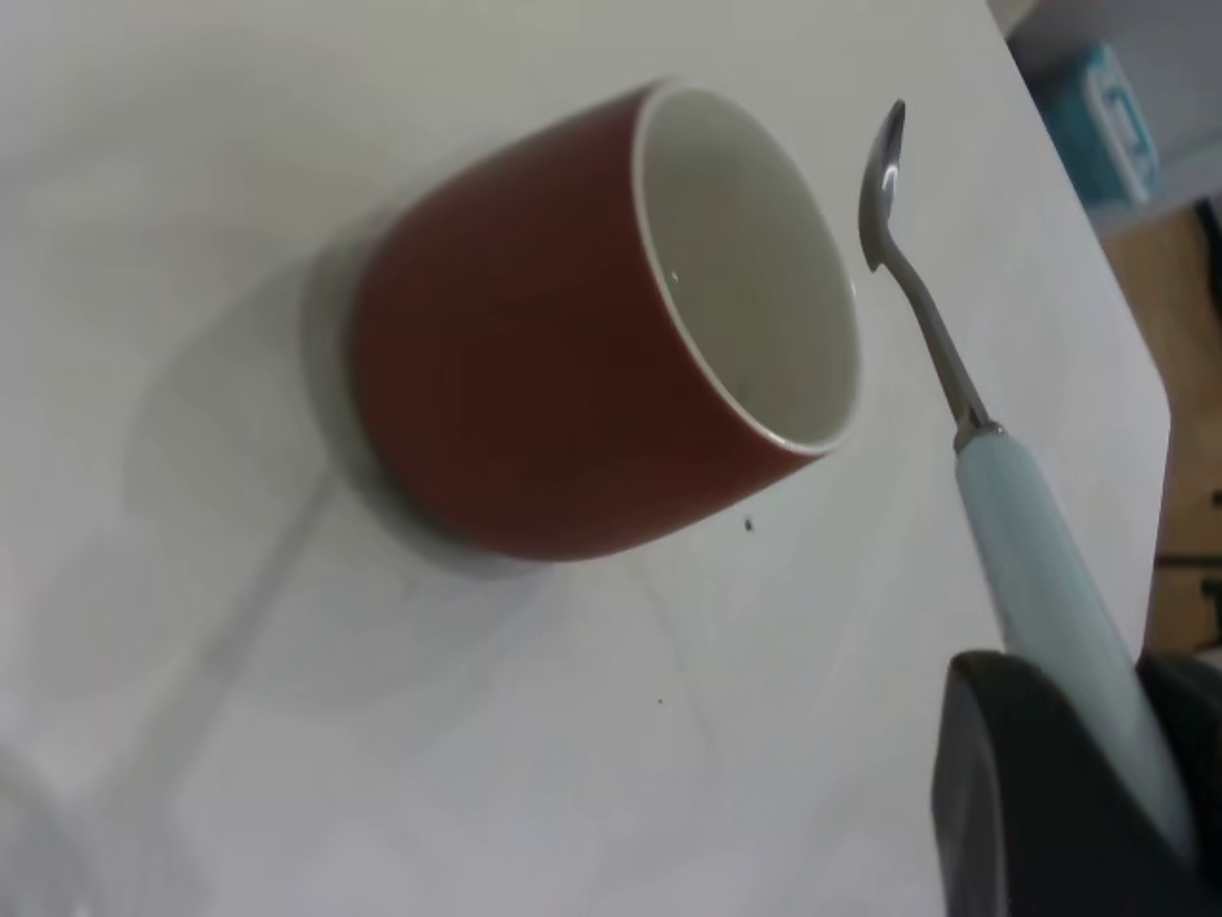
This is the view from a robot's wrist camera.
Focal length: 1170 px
The red cup at (604,329): how wide? I need it in millimetres. Leave out the unit.
114
depth of the red cup at (604,329)
I need it in millimetres. Leave out the unit.
219
